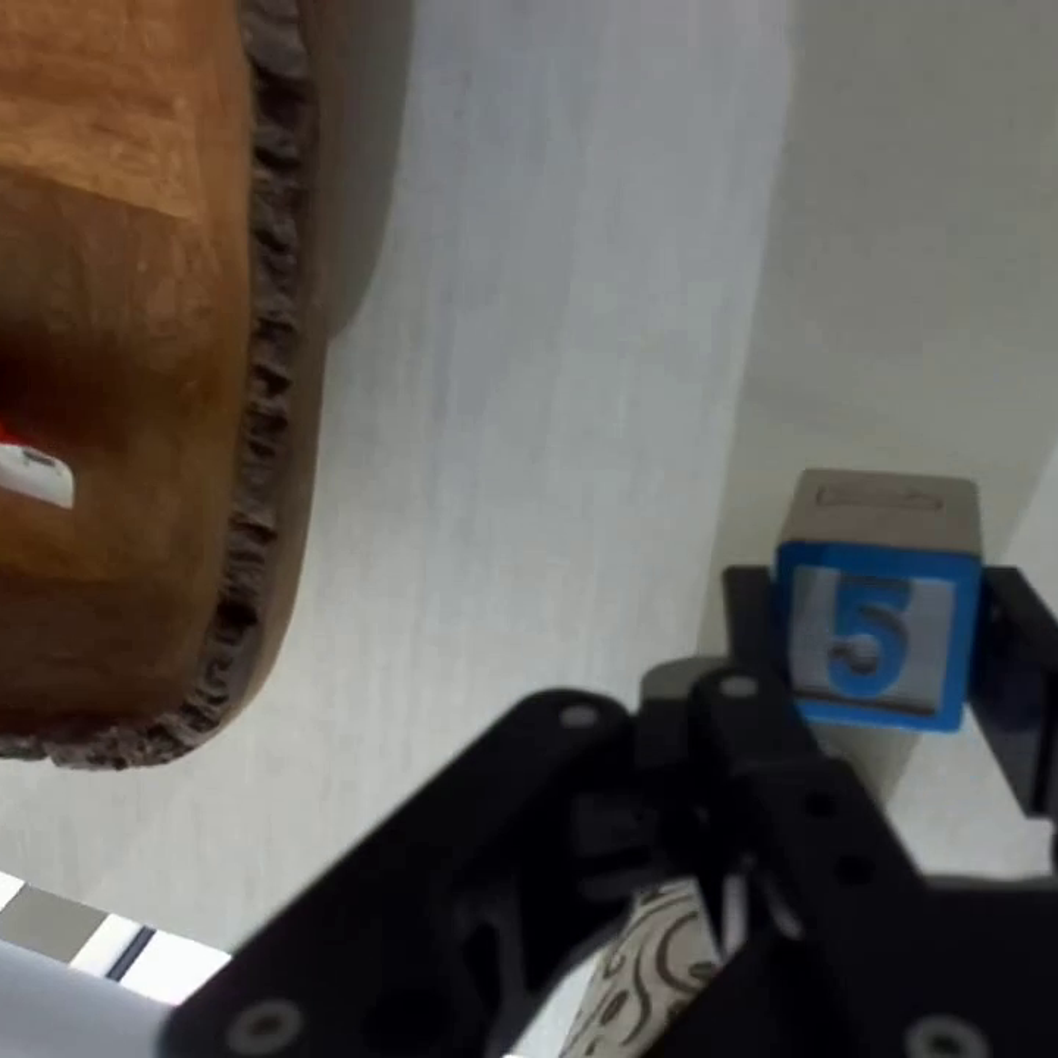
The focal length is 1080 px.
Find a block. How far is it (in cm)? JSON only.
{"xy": [876, 556], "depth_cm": 15.3}
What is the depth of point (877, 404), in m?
0.249
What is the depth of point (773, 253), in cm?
23.7
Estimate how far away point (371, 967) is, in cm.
8.4
